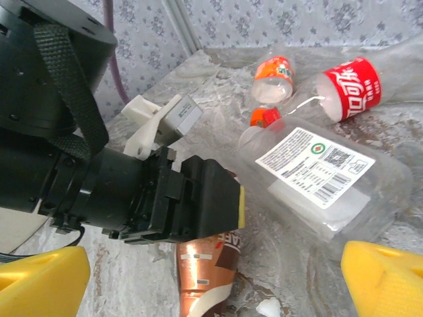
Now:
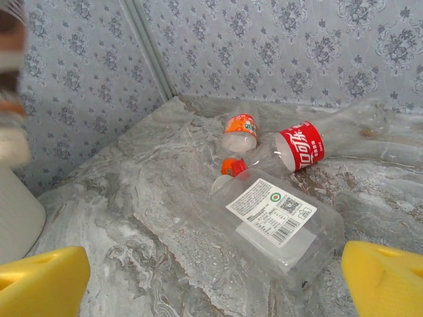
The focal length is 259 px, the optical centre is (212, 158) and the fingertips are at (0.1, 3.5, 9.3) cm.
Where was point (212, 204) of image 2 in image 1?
[239, 159]
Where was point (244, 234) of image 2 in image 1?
[278, 193]
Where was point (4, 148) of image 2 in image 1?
out of view
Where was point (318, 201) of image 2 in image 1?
[376, 152]
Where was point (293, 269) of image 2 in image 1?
[341, 235]
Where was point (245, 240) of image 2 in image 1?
[279, 200]
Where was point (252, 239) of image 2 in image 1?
[287, 198]
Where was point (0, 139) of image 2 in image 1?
out of view
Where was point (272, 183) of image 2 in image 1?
[314, 133]
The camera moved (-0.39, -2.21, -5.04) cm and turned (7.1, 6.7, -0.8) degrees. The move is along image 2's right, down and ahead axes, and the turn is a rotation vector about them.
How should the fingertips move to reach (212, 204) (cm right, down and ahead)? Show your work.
In image 1: (239, 159)
Lens distortion: small
With the camera's turn undone = (239, 159) rotated by (-7.1, -6.7, 0.8) degrees = (208, 191)
Parallax in y = 191 - 204 = -13 px
Pixels from centre = 191 - 158 = 33 px
Depth = (focal length * move down - pixels from centre * move ahead) / parallax = (259 * (-2.21) - 33 * (-5.04)) / (-13) = (-572.39 - (-166.32)) / (-13) = -406.07 / (-13) = 31.2 cm
Right of the camera = (x - centre x) * depth / focal length = (212 - 212) * 31.2 / 259 = 0.0 cm
Down from the camera = (y - centre y) * depth / focal length = (204 - 158) * 31.2 / 259 = 5.5 cm
Offset = (right, down, depth) - fingertips = (0.0, 5.5, 31.2) - (0.1, 3.5, 9.3) = (-0.1, 2.0, 21.9) cm
Between the fingers? no
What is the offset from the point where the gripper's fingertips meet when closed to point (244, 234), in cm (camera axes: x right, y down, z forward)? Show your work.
In image 1: (278, 193)
Lens distortion: small
With the camera's turn undone = (278, 193) rotated by (-7.1, -6.7, 0.8) degrees = (247, 226)
Parallax in y = 226 - 234 = -8 px, too small to triangulate
Depth by eye ~ 27.2 cm
Right of the camera = (x - centre x) * depth / focal length = (244 - 212) * 27.2 / 259 = 3.4 cm
Down from the camera = (y - centre y) * depth / focal length = (234 - 158) * 27.2 / 259 = 8.0 cm
Offset = (right, down, depth) - fingertips = (3.4, 8.0, 27.2) - (0.1, 3.5, 9.3) = (3.3, 4.5, 17.9) cm
Between the fingers? no
